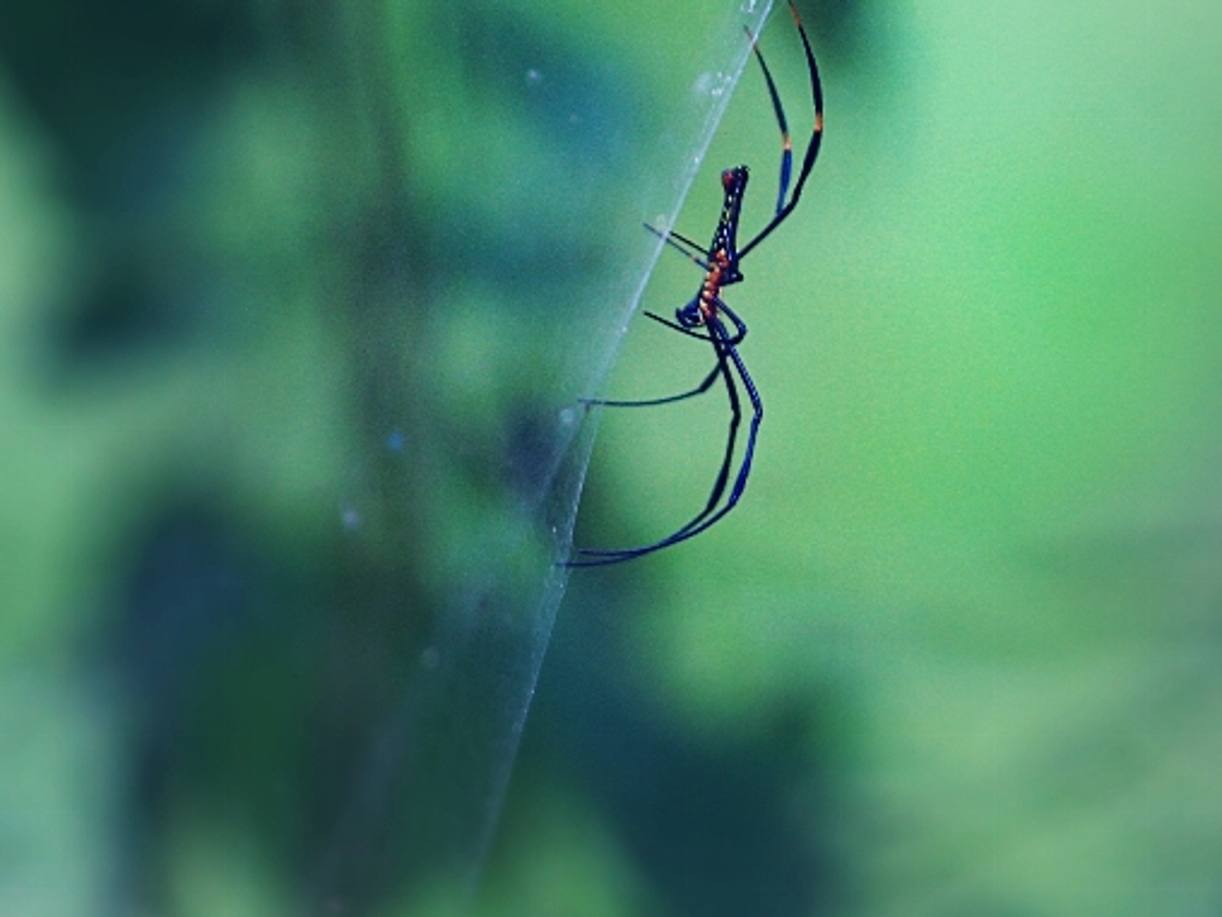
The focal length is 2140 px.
Query: What's the physical length of the spider? [centimeters]
Result: 10.0 centimeters
Query: Give the depth of the spider relative to the camera. [centimeters]
Result: 38.9 centimeters
